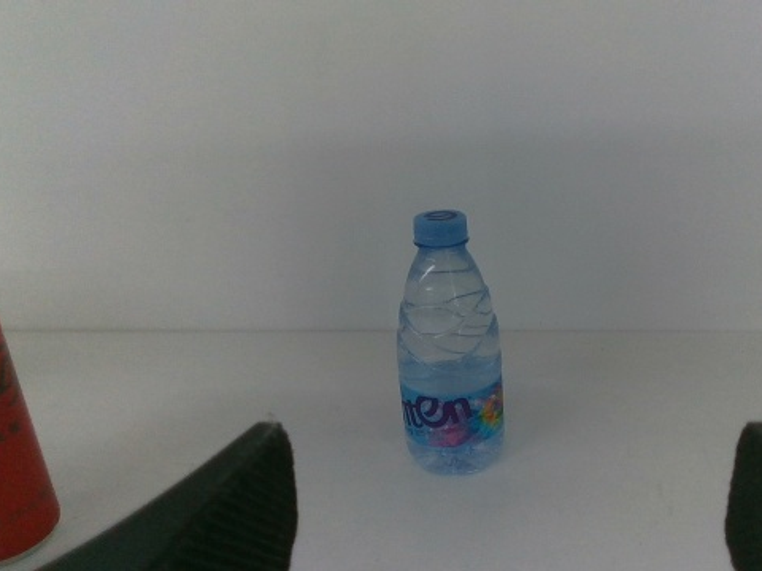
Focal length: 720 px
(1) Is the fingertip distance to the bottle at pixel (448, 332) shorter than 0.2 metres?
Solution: No.
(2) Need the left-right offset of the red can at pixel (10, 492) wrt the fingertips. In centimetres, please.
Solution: Left by 26.0 centimetres.
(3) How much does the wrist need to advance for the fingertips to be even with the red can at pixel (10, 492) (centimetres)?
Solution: 22.7 centimetres.
